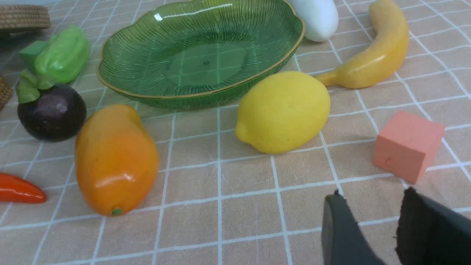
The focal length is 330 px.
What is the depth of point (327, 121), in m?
0.318
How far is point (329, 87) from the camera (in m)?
0.353
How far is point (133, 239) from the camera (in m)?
0.260
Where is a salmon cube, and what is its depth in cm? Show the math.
Position in the image: (408, 145)
Edges: (393, 173), (420, 117)
Size in the image = √((420 - 393)² + (173 - 117)²) = 62 px
Actual size ≈ 4.8 cm
Distance = focal length × actual size / size in the image = 330 × 4.8 / 62 = 25.5 cm
